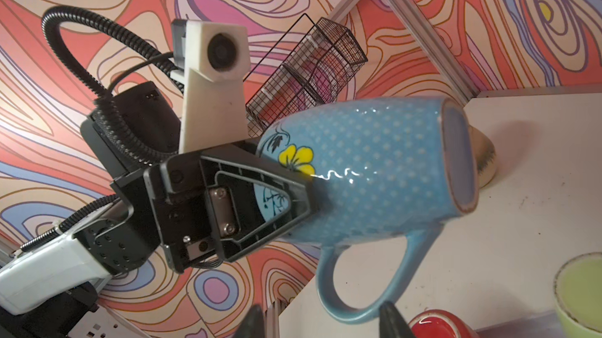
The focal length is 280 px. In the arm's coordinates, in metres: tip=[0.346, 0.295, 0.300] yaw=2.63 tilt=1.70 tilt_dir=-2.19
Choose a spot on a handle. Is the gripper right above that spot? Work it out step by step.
Handle: at (421, 238)
Spot straight below the gripper: below the image
Gap right in the image ~ 0.040 m
Gap up in the image ~ 0.042 m
Image right, in the arm's axes = (cos(yaw), sin(yaw)) = (cos(2.63), sin(2.63)) = (-0.872, 0.490)
Image up, in the arm's axes = (-sin(yaw), cos(yaw)) = (-0.490, -0.872)
Move = gap right * image right + gap up * image up = 0.040 * (-0.872, 0.490) + 0.042 * (-0.490, -0.872) = (-0.055, -0.017) m
New position = tip + move = (0.346, 0.295) + (-0.055, -0.017) = (0.291, 0.278) m
Length of the move = sqrt((-0.055)**2 + (-0.017)**2) = 0.058 m
Lined up (within 0.02 m)? 0.058 >= 0.02, so no
